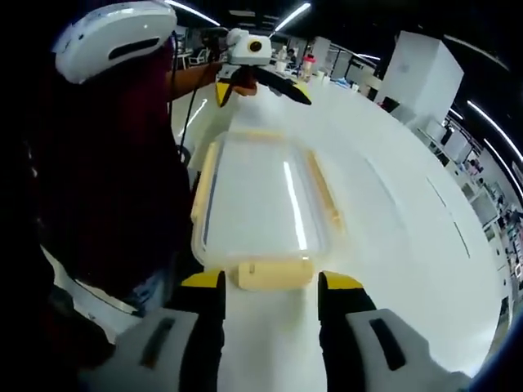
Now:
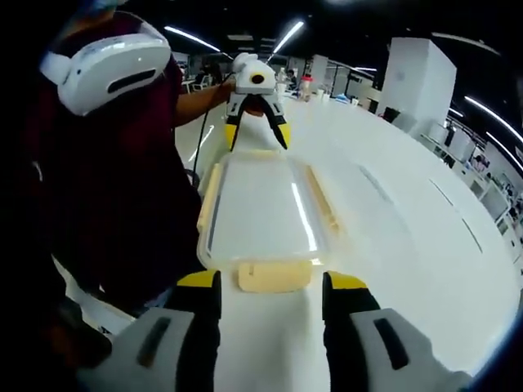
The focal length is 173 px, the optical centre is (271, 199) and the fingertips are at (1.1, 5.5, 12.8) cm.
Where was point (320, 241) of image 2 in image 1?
[321, 237]
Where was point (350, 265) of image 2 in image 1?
[347, 264]
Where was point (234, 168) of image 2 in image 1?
[231, 148]
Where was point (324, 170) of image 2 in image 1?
[325, 157]
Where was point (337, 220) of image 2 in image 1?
[340, 214]
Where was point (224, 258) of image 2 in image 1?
[220, 253]
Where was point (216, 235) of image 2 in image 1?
[212, 226]
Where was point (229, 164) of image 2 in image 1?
[225, 144]
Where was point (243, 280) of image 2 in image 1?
[243, 279]
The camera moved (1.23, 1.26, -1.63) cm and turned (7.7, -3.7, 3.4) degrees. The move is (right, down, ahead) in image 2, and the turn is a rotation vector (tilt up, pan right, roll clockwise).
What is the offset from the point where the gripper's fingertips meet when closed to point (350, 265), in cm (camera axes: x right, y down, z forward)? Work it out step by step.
Same point in image 1: (347, 264)
Lens distortion: large, but it mostly cancels out here
With the camera's turn undone = (347, 264) rotated by (-7.7, 3.7, -3.4) degrees = (371, 289)
Parallax in y = 289 − 265 = 24 px
Pixels from centre = 289 − 199 = 90 px
Depth = (focal length × move down − pixels from centre × move ahead) ÷ parallax = (173 × 1.26 − 90 × (-1.63)) ÷ 24 = (217.98 − (-146.7)) ÷ 24 = 364.68 ÷ 24 = 15.2 cm
Right of the camera ≈ 7.9 cm
Down from the camera ≈ 6.7 cm
Offset = (right, down, depth) − fingertips = (7.9, 6.7, 15.2) − (1.1, 5.5, 12.8) = (6.8, 1.2, 2.4) cm
Between the fingers? no
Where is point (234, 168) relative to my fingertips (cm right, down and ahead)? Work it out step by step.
Same point in image 1: (231, 148)
Lens distortion: small
With the camera's turn undone = (231, 148) rotated by (-7.7, 3.7, -3.4) degrees = (241, 175)
Parallax in x = 241 − 234 = 7 px, too small to triangulate
Depth ≈ 27.4 cm
Right of the camera ≈ -6.0 cm
Down from the camera ≈ -5.0 cm
Offset = (right, down, depth) − fingertips = (-6.0, -5.0, 27.4) − (1.1, 5.5, 12.8) = (-7.1, -10.5, 14.6) cm
Between the fingers? no
